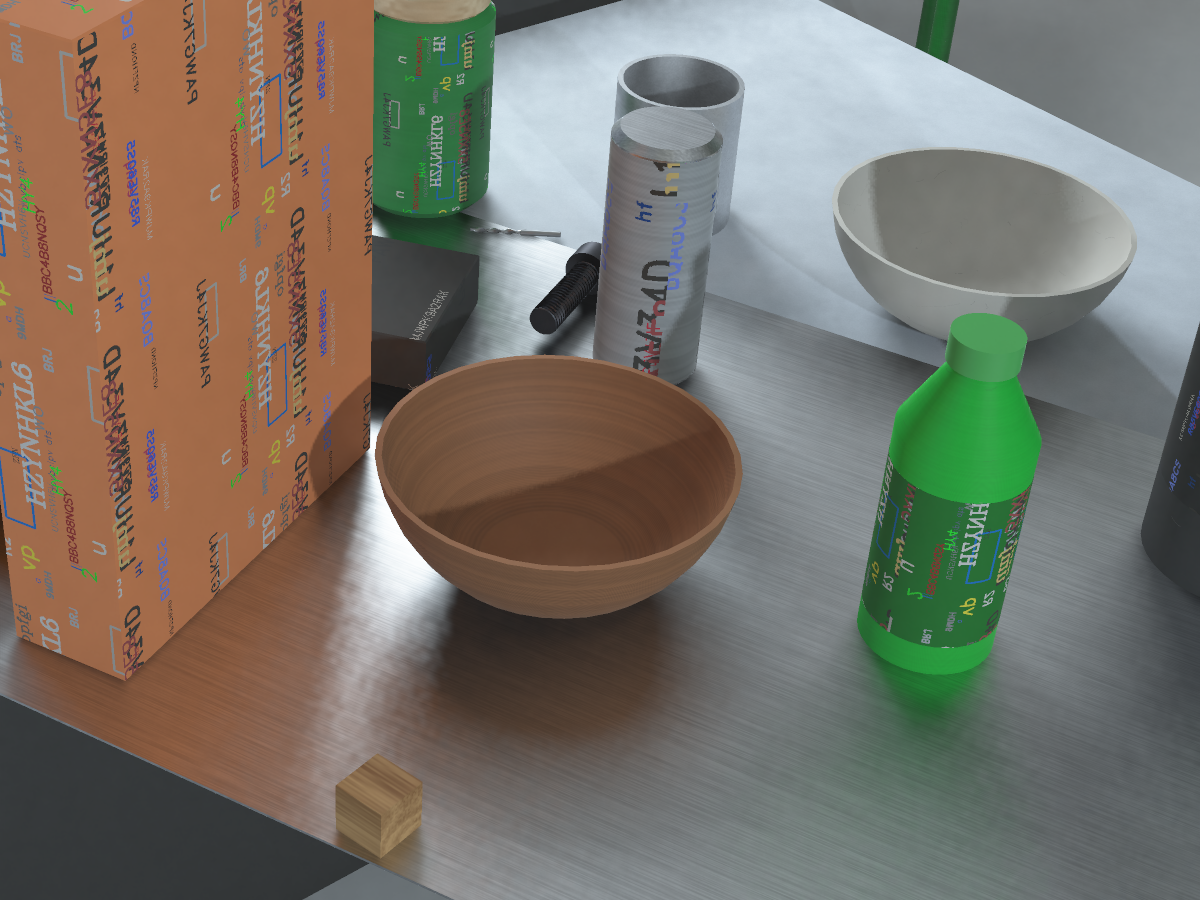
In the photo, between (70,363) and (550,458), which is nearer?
(70,363)

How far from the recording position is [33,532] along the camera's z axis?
79.9 cm

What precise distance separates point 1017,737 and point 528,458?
10.03 inches

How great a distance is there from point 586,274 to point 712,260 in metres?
0.09

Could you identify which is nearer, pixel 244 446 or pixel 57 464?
pixel 57 464

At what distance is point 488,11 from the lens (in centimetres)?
110.2

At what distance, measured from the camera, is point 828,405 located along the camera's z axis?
1023 millimetres

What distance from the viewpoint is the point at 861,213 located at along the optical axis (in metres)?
1.12

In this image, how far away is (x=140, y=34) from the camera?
0.69 m

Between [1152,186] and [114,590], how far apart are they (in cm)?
72.6

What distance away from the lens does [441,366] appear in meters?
1.03

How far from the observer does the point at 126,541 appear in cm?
78.9

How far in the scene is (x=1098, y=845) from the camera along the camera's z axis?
30.99 inches

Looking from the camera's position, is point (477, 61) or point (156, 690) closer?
point (156, 690)

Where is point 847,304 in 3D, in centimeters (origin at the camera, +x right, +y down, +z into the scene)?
(13.4, -7.9, 110.6)

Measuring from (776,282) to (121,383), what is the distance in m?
0.46

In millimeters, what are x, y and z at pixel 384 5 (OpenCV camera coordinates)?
(-114, -234, 1077)
